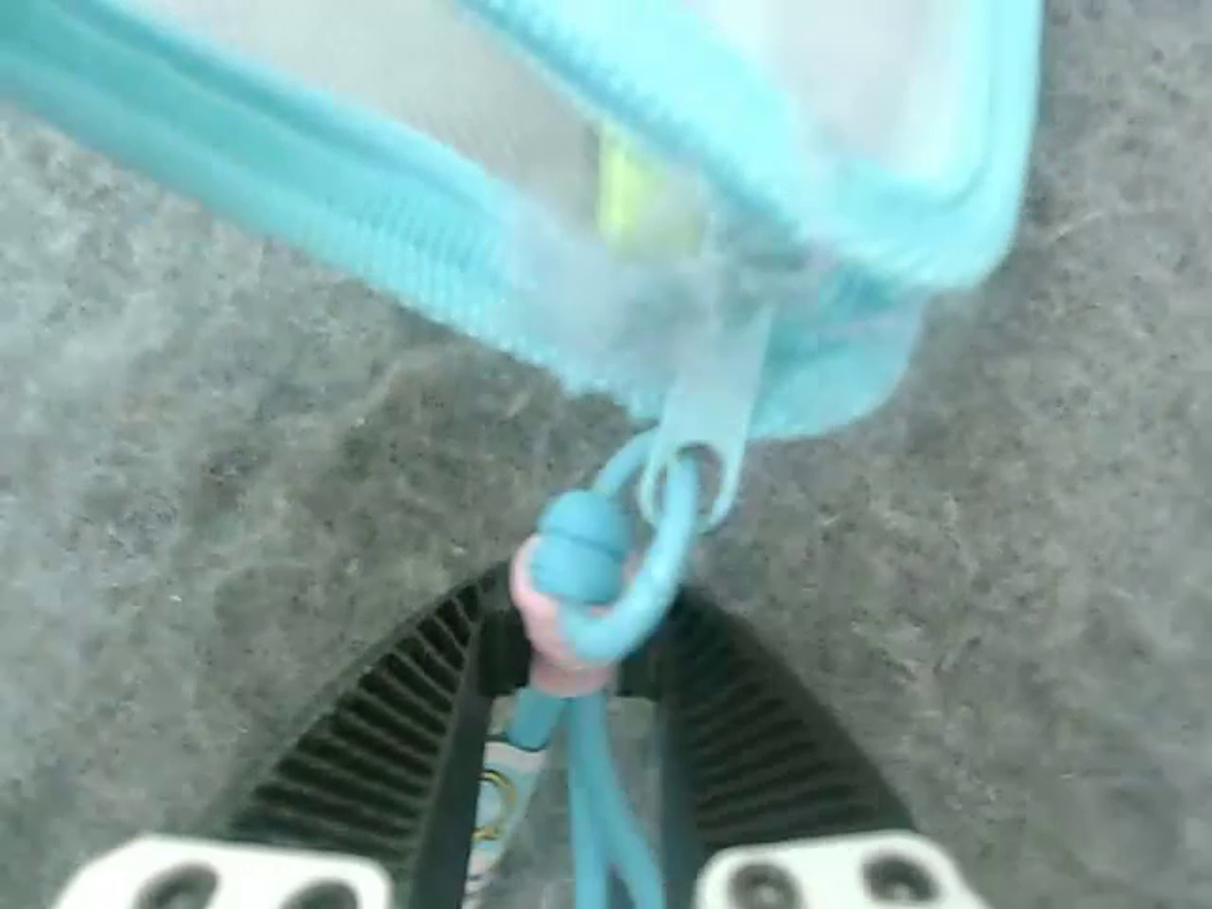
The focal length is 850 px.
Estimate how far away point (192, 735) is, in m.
0.163
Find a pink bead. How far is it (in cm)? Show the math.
Location: (557, 673)
Opposite edges: (511, 574), (583, 694)
Apparent size = √((583 − 511)² + (694 − 574)²) = 140 px
True size ≈ 2.1 cm
Depth = focal length × true size ÷ apparent size = 850 × 2.1 ÷ 140 = 12.8 cm
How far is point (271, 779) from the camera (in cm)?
8.6
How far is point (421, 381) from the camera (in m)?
0.177
